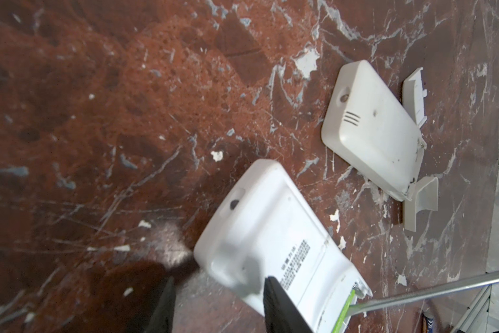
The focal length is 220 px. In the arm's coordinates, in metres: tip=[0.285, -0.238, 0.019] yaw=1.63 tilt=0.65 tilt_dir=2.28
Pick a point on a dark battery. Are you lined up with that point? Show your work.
Dark battery: pixel (427, 317)
Going straight down, the gripper lands at: (201, 276)
Gap right in the picture: about 0.301 m
Gap up in the picture: about -0.140 m
Picture right, in the arm's axes = (cos(yaw), sin(yaw)) = (cos(1.63), sin(1.63)) = (-0.059, 0.998)
Picture up, in the arm's axes = (-sin(yaw), cos(yaw)) = (-0.998, -0.059)
Move = gap right * picture right + gap up * picture up = 0.301 * (-0.059, 0.998) + (-0.140) * (-0.998, -0.059) = (0.122, 0.309) m
Goal = tip + move = (0.285, -0.238) + (0.122, 0.309) = (0.407, 0.071) m
Distance to move = sqrt(0.122^2 + 0.309^2) = 0.332 m
Lined up (within 0.02 m)? 0.332 >= 0.02, so no
